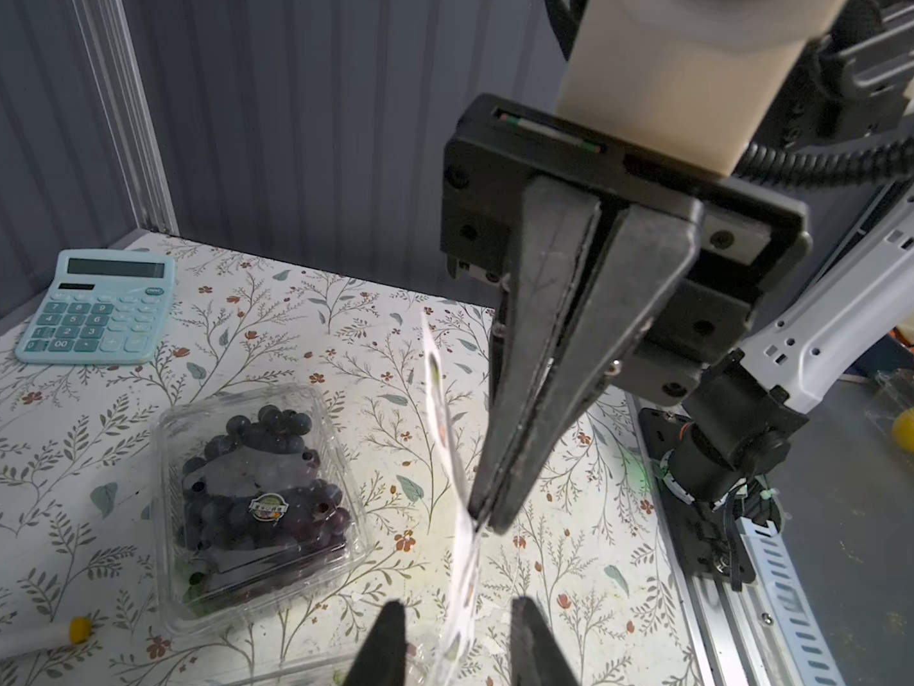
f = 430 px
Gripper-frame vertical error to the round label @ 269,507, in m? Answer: down by 0.126 meters
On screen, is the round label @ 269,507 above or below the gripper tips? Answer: above
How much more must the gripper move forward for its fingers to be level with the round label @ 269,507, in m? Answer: 0.167 meters
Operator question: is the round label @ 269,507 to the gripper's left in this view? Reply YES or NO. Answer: YES
